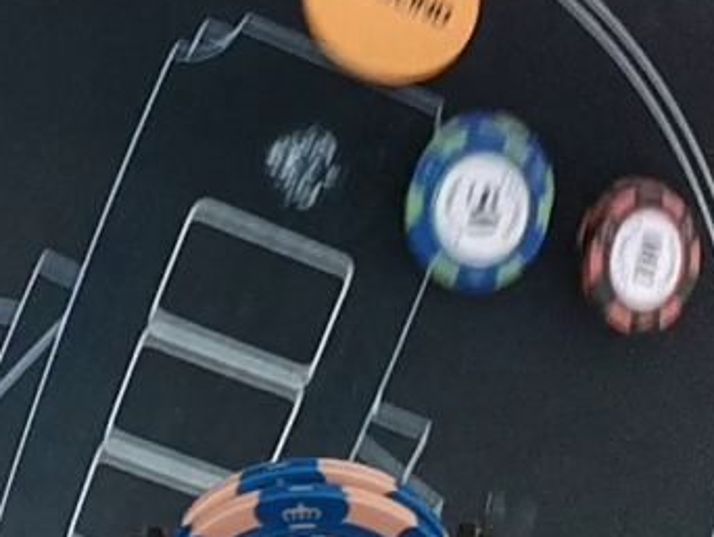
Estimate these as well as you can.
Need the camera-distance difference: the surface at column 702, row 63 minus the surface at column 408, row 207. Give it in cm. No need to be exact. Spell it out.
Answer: Three centimetres
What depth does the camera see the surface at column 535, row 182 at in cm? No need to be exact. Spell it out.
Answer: Nineteen centimetres
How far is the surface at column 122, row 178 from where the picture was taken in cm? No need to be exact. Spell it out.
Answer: Eighteen centimetres
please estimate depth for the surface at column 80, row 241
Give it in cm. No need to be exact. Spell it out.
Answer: Eighteen centimetres
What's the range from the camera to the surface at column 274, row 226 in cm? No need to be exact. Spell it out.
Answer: Nineteen centimetres
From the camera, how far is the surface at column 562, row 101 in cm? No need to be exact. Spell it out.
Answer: Twenty centimetres
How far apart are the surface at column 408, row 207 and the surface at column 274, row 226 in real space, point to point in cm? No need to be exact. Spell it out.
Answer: Four centimetres
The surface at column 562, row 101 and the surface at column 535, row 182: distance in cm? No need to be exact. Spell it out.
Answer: Three centimetres
